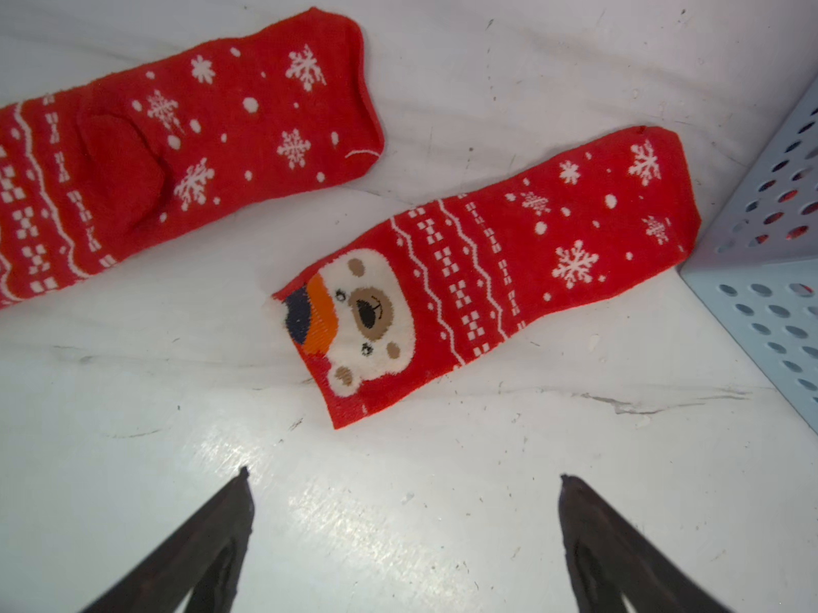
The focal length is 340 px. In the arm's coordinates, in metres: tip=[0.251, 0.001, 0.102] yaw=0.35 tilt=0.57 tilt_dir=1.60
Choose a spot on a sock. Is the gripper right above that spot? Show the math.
Sock: pixel (92, 171)
Going straight down, the gripper lands at: (379, 417)
Gap right in the image ≈ -0.126 m
Gap up in the image ≈ 0.109 m
Image right, in the arm's axes = (cos(yaw), sin(yaw)) = (cos(0.35), sin(0.35)) = (0.939, 0.343)
Image up, in the arm's axes = (-sin(yaw), cos(yaw)) = (-0.343, 0.939)
Move = gap right × image right + gap up × image up = -0.126 × (0.939, 0.343) + 0.109 × (-0.343, 0.939) = (-0.156, 0.059) m
New position = tip + move = (0.251, 0.001) + (-0.156, 0.059) = (0.095, 0.060) m
Length of the move = √((-0.156)² + 0.059²) = 0.167 m
Lined up (within 0.02 m)? 0.167 ≥ 0.02, so no
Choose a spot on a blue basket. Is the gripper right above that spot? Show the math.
Blue basket: pixel (784, 269)
Going straight down, the gripper lands at: (379, 417)
Gap right in the image ≈ 0.176 m
Gap up in the image ≈ 0.067 m
Image right, in the arm's axes = (cos(yaw), sin(yaw)) = (cos(0.35), sin(0.35)) = (0.939, 0.343)
Image up, in the arm's axes = (-sin(yaw), cos(yaw)) = (-0.343, 0.939)
Move = gap right × image right + gap up × image up = 0.176 × (0.939, 0.343) + 0.067 × (-0.343, 0.939) = (0.142, 0.123) m
New position = tip + move = (0.251, 0.001) + (0.142, 0.123) = (0.393, 0.124) m
Length of the move = √(0.142² + 0.123²) = 0.188 m
Lined up (within 0.02 m)? 0.188 ≥ 0.02, so no
